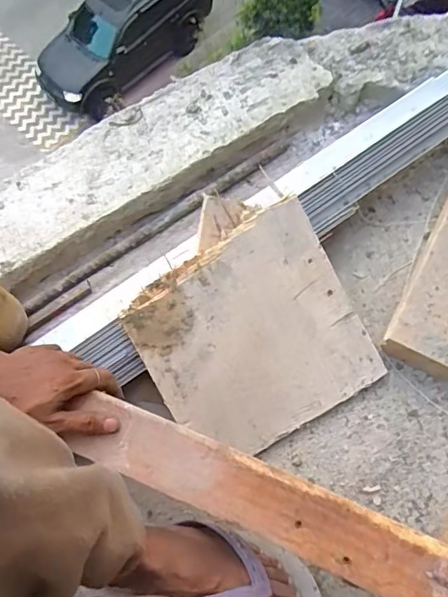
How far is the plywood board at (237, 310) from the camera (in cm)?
58.1
